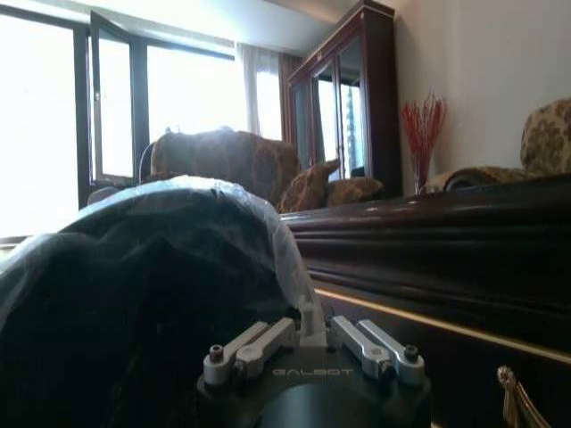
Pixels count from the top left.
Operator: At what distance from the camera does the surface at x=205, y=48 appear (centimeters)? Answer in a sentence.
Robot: The z-distance from the camera to the surface at x=205, y=48 is 374.2 centimeters.
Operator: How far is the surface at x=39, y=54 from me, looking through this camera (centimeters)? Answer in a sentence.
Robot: Seen from the camera, the surface at x=39, y=54 lies at a depth of 298.4 centimeters.
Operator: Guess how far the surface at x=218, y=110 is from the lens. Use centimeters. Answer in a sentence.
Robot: The estimated depth of the surface at x=218, y=110 from the camera is 382.1 centimeters.
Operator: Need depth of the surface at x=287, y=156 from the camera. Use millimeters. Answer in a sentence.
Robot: Seen from the camera, the surface at x=287, y=156 lies at a depth of 2014 millimeters.
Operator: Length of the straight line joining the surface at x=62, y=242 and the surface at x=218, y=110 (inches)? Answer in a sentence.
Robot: As the crow flies, the surface at x=62, y=242 to the surface at x=218, y=110 is 151.8 inches.
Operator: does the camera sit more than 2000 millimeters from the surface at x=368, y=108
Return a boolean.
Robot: True
